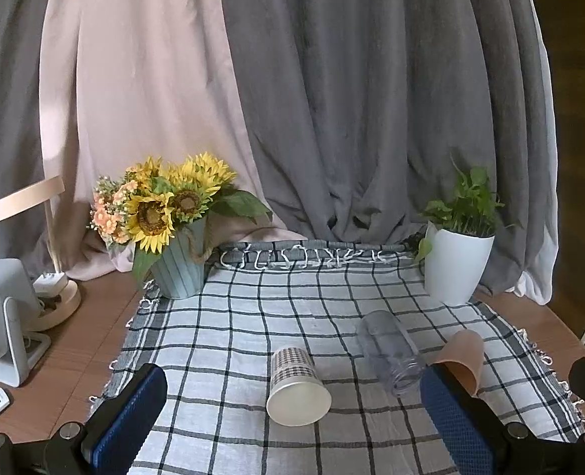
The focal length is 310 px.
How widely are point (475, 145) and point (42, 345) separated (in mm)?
942

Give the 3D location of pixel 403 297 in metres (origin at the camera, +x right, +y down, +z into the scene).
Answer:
(0.224, 0.116, 0.581)

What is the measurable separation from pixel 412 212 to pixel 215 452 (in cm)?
64.7

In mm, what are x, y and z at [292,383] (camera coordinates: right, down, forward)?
(0, 156, 305)

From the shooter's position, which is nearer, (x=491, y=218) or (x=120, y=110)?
(x=491, y=218)

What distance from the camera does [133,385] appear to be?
0.082 metres

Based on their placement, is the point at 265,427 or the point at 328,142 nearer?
the point at 265,427

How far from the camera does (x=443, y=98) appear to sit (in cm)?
54.0

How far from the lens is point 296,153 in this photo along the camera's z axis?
2.017 ft

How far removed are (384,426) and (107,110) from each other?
745 mm

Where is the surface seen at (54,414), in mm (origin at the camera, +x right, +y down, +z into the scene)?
(-354, 242, 292)

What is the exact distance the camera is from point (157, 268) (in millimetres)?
550

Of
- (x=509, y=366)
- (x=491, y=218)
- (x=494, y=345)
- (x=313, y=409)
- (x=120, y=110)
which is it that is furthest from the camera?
(x=120, y=110)

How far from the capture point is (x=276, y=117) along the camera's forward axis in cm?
58.6

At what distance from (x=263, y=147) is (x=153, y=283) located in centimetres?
38.4

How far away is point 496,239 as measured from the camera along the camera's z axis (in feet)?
1.927

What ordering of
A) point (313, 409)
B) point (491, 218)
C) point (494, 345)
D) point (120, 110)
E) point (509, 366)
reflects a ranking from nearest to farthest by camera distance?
point (313, 409)
point (509, 366)
point (494, 345)
point (491, 218)
point (120, 110)

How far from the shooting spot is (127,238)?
444 millimetres

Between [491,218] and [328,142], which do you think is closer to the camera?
[491,218]

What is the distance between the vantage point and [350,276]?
664 millimetres

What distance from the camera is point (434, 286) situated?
0.570 meters

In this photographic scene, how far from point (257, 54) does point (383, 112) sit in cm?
27.5

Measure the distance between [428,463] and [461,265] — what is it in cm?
36.7
